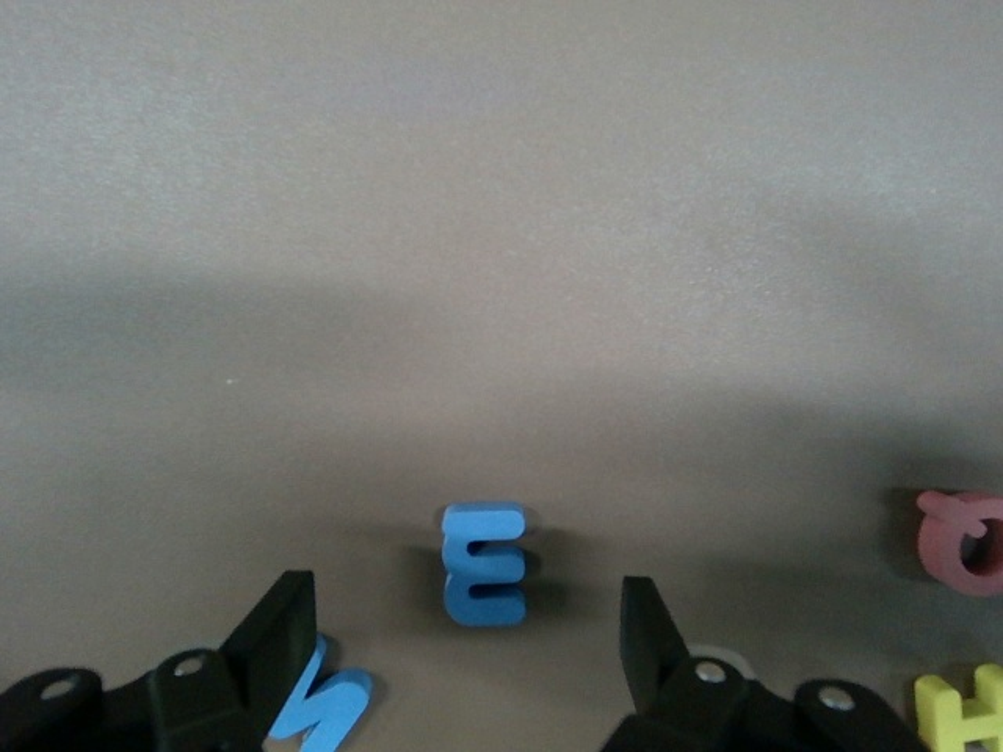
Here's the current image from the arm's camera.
Give me the width of the blue m-shaped foam letter located at x=486, y=596, please.
a: 2.3 cm
b: 21.5 cm
c: 4.8 cm
d: 10.2 cm
Answer:
a: 2.3 cm
Next: overall length of the blue m-shaped foam letter located at x=486, y=596.
a: 3.7 cm
b: 6.9 cm
c: 12.9 cm
Answer:
a: 3.7 cm
